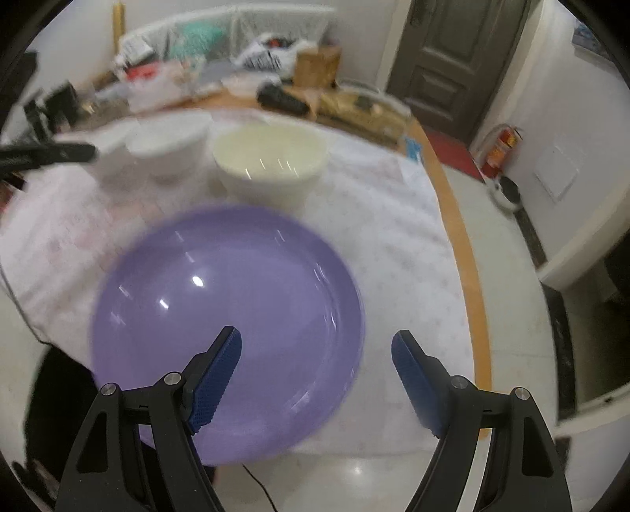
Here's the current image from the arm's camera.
<question>Is the spot at (x=251, y=297) less than 40cm away from where the picture was taken? Yes or no?</question>
<answer>Yes</answer>
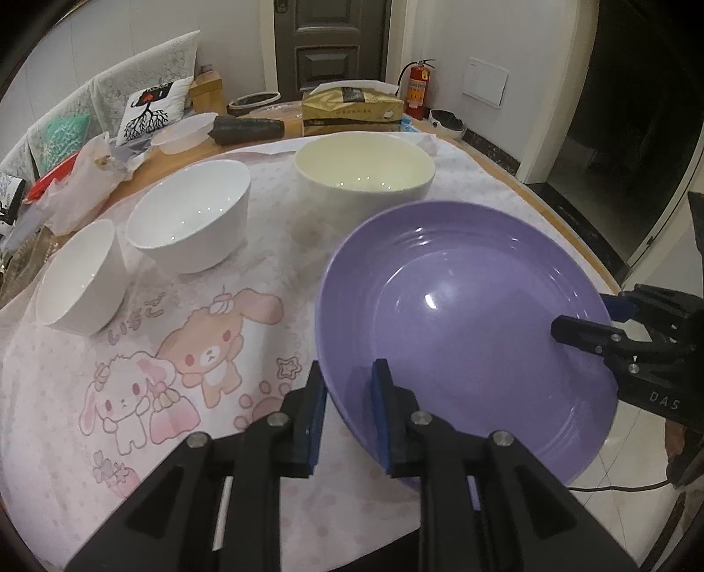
<question>Is the spot at (x=547, y=245) less than 24cm away from where the picture was taken? Yes or no?</question>
<answer>Yes</answer>
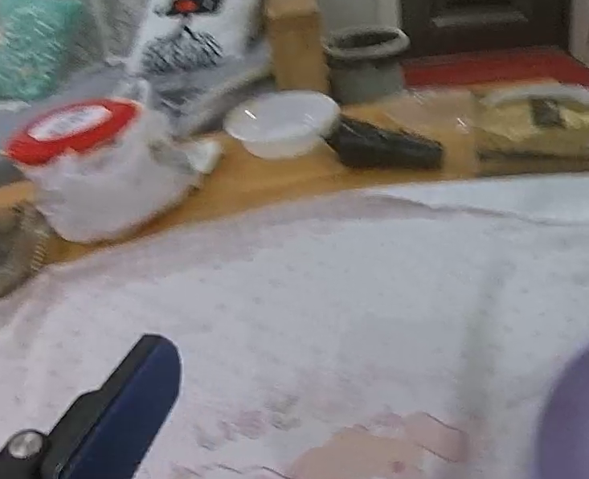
<question>Is the spot at (x=128, y=406) less than 20cm away from where the picture was taken? Yes or no?</question>
<answer>Yes</answer>
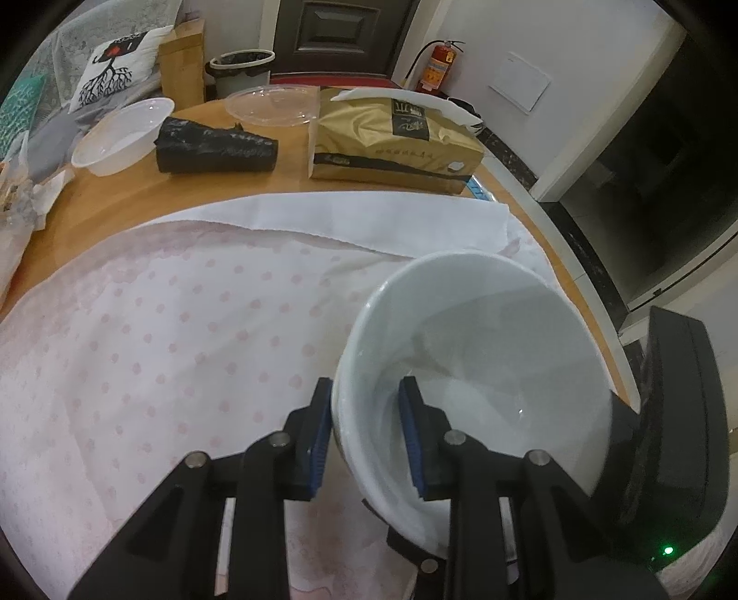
<question>Is the spot at (x=233, y=290) less than 10cm away from where the picture was taken? Yes or no?</question>
<answer>No</answer>
